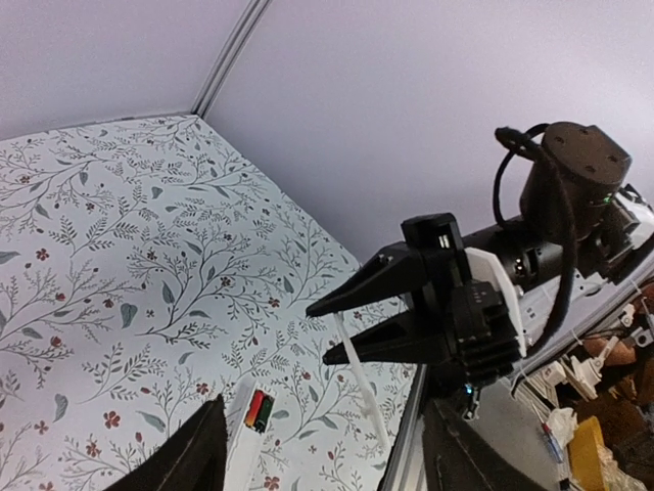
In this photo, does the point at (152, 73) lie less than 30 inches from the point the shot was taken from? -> Yep
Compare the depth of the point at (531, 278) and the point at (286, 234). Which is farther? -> point at (286, 234)
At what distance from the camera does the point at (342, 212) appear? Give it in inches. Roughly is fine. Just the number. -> 30
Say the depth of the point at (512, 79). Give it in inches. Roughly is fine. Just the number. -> 21
